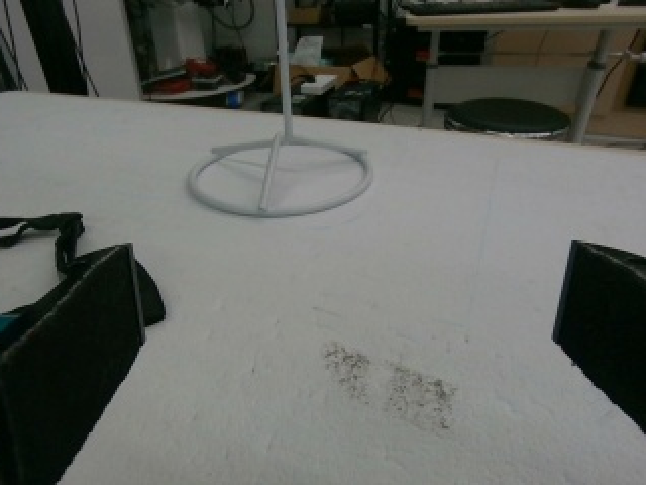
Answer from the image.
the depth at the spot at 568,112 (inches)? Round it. 67 inches
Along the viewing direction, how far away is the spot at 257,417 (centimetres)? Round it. 15 centimetres
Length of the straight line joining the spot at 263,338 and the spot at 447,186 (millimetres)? 180 millimetres
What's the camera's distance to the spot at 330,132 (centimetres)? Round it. 41 centimetres
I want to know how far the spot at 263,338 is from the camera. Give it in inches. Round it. 7 inches
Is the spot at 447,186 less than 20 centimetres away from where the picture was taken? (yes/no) no
